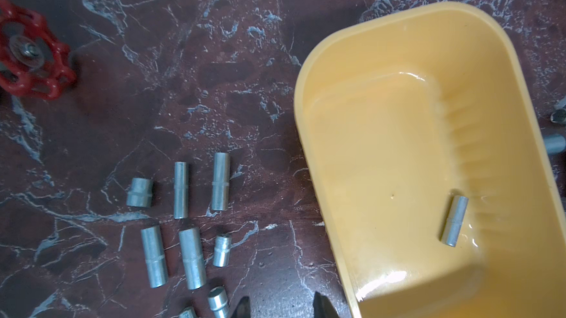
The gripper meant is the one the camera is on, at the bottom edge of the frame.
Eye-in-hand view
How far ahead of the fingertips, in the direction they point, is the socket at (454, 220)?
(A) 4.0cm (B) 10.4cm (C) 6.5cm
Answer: B
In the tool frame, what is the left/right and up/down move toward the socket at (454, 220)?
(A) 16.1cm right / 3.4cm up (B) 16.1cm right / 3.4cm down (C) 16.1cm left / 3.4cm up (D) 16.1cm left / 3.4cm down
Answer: B
